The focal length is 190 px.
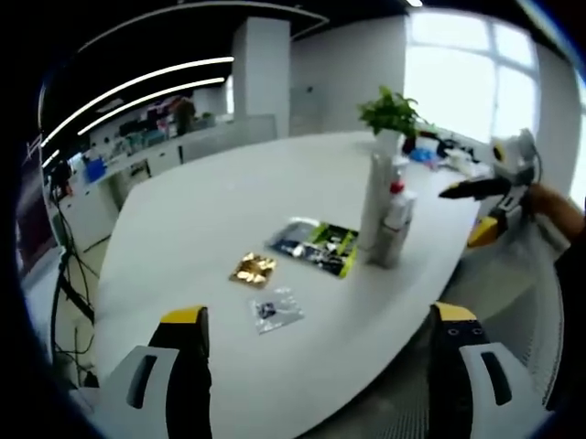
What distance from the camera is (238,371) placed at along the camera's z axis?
0.552 feet

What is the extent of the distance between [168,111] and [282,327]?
5.165 metres

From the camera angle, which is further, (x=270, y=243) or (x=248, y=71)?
(x=248, y=71)

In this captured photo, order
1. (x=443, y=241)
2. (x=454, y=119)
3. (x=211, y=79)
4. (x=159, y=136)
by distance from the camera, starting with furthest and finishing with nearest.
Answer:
1. (x=211, y=79)
2. (x=159, y=136)
3. (x=454, y=119)
4. (x=443, y=241)

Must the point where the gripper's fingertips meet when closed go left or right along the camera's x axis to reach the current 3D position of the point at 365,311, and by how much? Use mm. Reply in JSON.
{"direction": "right", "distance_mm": 76}

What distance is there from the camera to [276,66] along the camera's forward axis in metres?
2.035

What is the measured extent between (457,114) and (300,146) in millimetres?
1921

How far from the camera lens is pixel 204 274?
289 millimetres

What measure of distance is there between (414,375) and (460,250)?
29.0 cm

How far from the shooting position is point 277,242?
356 millimetres

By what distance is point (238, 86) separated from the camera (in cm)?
210.9

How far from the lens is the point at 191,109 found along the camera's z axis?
8.819 feet

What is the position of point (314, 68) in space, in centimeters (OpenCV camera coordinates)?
(2.9, -256.5, 241.0)

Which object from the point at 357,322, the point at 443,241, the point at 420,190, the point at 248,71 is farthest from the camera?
the point at 248,71

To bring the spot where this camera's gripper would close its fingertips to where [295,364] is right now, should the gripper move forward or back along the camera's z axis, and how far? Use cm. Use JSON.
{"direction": "forward", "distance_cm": 5.9}

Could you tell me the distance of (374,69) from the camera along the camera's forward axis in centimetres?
186.2

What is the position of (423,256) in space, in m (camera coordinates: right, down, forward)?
(0.209, 0.059, 0.323)

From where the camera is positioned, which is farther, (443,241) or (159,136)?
(159,136)

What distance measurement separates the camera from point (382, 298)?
0.846 feet

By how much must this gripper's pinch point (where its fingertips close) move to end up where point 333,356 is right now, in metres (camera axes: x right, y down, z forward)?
(0.028, 0.105, 0.068)

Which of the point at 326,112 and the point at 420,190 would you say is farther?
the point at 326,112

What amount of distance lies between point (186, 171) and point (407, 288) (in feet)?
3.142

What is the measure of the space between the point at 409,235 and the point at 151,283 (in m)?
0.524

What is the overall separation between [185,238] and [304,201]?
301 mm

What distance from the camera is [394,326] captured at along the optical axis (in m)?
0.218

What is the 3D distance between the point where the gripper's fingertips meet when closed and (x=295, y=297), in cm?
15.1

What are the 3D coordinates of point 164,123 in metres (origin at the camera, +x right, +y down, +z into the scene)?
(-3.452, -2.360, 3.066)
